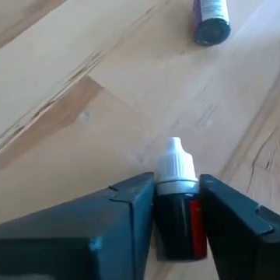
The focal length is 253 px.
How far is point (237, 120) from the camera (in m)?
0.13
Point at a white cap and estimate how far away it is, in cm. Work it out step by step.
Pixel: (176, 162)
Edges: (160, 159), (192, 158)
Size in pixels = sqrt((192 - 160)**2 + (159 - 158)**2) = 32 px
Real size ~ 1.3 cm
Distance from the camera = focal length * real size / size in pixels = 253 * 1.3 / 32 = 10.3 cm
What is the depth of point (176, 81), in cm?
13.3
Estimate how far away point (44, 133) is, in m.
0.12
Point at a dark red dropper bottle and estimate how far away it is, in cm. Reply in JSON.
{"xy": [176, 225], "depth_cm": 8.9}
